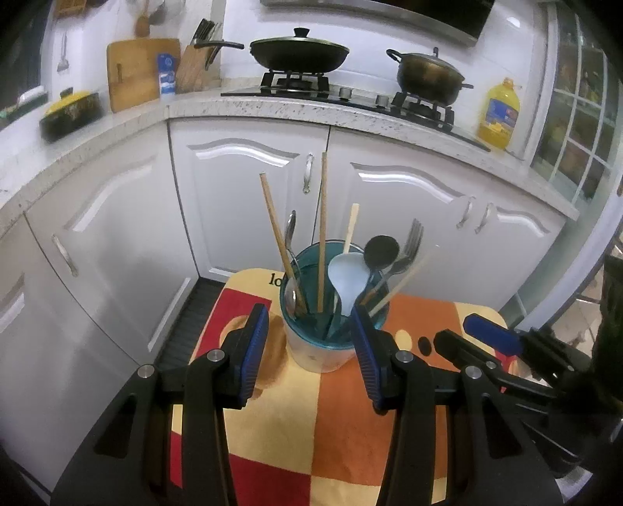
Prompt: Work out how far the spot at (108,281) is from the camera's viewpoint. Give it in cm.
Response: 43.4 centimetres or so.

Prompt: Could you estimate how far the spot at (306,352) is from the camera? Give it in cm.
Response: I'd say 24.7 centimetres.

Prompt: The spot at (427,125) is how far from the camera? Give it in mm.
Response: About 491 millimetres.

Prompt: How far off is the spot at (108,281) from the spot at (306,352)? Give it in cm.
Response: I get 52.2 centimetres.

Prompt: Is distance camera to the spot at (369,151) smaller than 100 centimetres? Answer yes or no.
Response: Yes

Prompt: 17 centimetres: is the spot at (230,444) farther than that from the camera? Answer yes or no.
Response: Yes

